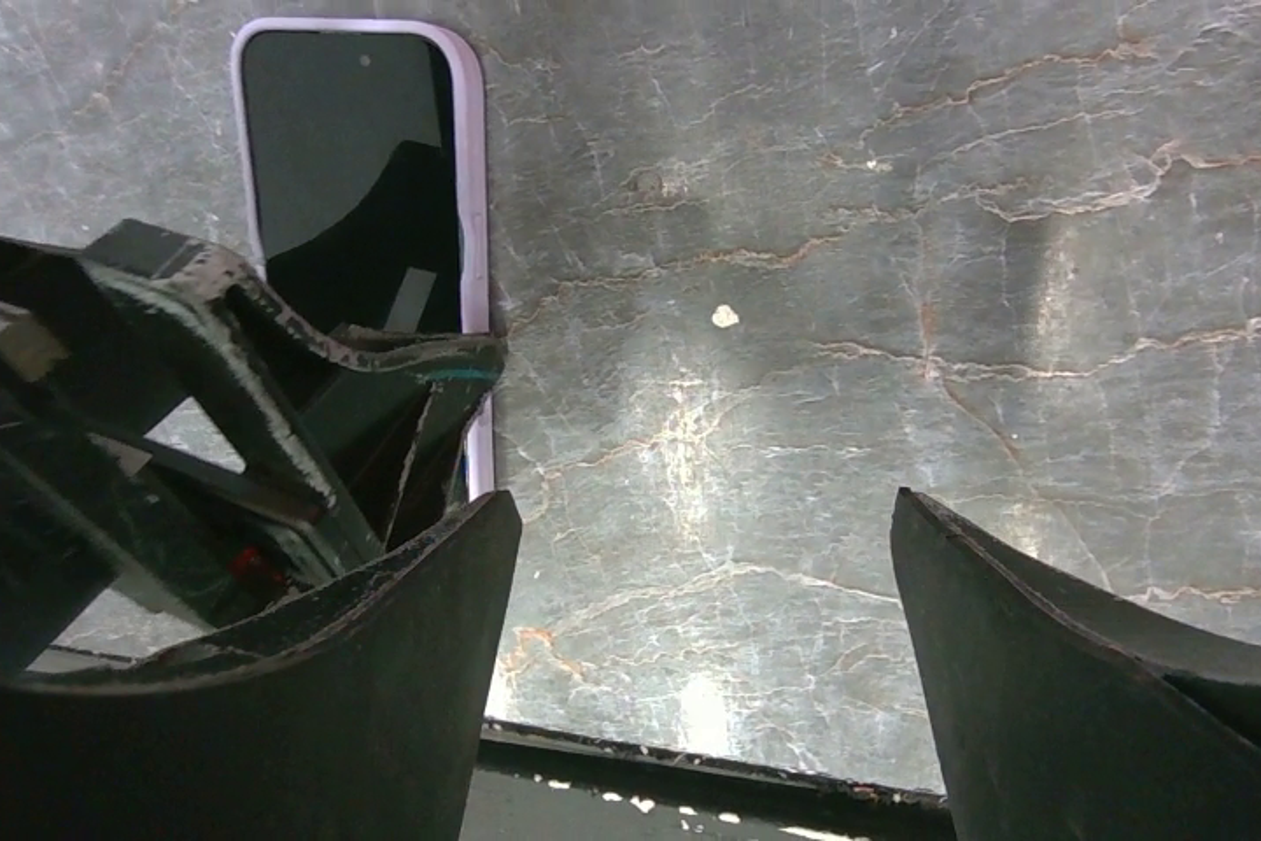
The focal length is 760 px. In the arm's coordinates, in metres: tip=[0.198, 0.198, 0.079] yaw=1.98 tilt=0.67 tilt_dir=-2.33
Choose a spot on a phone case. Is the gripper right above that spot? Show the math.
Phone case: at (466, 74)
Where the gripper would land: (777, 419)
Gap right in the image ~ -0.087 m
Gap up in the image ~ 0.093 m
Image right, in the arm's axes = (cos(yaw), sin(yaw)) = (cos(1.98), sin(1.98)) = (-0.398, 0.917)
Image up, in the arm's axes = (-sin(yaw), cos(yaw)) = (-0.917, -0.398)
Move = gap right * image right + gap up * image up = -0.087 * (-0.398, 0.917) + 0.093 * (-0.917, -0.398) = (-0.051, -0.117) m
New position = tip + move = (0.198, 0.198) + (-0.051, -0.117) = (0.147, 0.081) m
Length of the move = sqrt((-0.051)**2 + (-0.117)**2) = 0.128 m
Lined up (within 0.02 m)? 0.128 >= 0.02, so no
